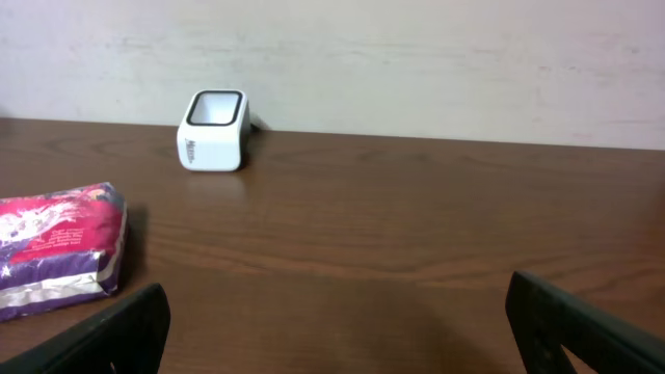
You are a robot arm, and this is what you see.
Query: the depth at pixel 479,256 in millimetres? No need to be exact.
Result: 350
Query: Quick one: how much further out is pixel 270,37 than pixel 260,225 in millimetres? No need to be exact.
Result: 158
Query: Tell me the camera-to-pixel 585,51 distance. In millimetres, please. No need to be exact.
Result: 513
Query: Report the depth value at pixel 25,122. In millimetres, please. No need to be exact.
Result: 645
